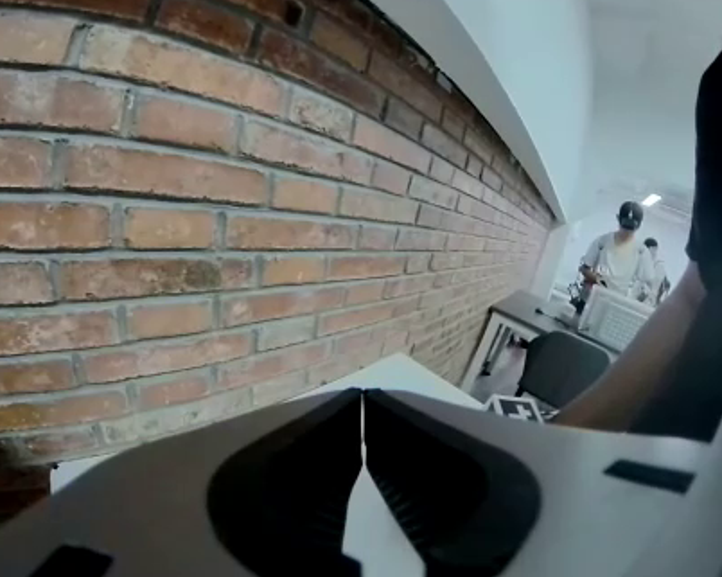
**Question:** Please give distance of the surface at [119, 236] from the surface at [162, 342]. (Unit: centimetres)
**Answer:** About 14.9 cm, straight-line.

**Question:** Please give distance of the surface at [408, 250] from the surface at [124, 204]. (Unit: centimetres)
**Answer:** About 54.8 cm, straight-line.

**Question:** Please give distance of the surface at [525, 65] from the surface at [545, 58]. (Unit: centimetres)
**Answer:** About 22.6 cm, straight-line.

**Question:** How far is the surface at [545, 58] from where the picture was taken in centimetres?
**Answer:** Around 52.2 cm.

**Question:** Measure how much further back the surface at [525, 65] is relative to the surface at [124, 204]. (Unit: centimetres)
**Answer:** That's about 21.9 cm.

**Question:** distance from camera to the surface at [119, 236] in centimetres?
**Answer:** The camera is 22.7 cm from the surface at [119, 236].

